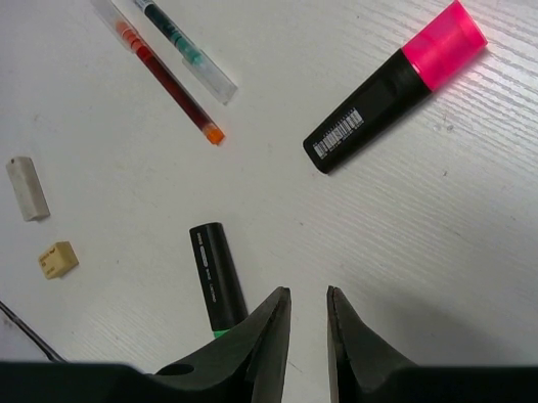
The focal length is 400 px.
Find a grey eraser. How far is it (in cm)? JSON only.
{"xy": [33, 205], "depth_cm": 34.8}
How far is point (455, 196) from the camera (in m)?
0.21
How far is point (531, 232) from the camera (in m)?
0.20
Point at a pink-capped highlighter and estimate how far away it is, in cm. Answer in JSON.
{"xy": [451, 41], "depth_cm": 18.5}
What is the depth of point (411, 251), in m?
0.23
